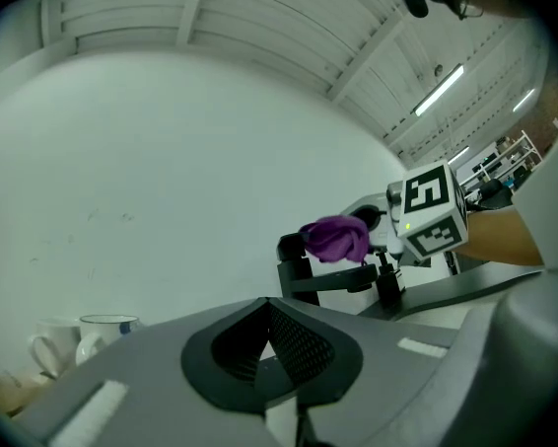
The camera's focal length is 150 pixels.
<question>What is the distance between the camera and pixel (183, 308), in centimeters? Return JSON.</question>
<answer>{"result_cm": 17.4}</answer>
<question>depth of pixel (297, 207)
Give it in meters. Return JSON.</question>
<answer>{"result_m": 0.373}</answer>
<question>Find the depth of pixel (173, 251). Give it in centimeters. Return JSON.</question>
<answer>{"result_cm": 20.0}</answer>
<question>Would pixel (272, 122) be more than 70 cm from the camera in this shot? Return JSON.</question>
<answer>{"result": false}</answer>
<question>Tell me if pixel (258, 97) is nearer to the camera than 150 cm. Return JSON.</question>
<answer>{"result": true}</answer>
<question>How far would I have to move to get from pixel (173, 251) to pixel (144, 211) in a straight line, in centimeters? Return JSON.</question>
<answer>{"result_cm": 9.0}</answer>
